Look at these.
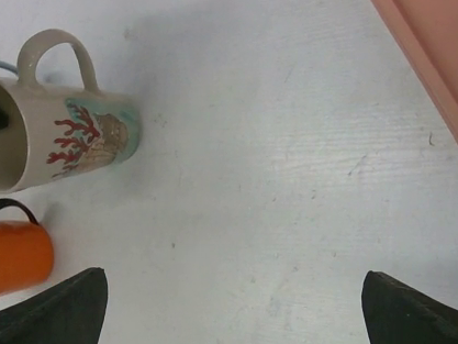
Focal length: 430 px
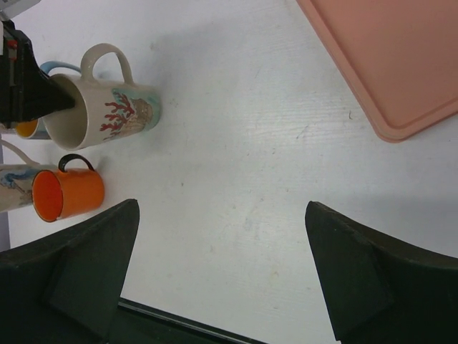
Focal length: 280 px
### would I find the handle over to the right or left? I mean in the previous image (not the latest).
left

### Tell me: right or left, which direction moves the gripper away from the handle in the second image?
right

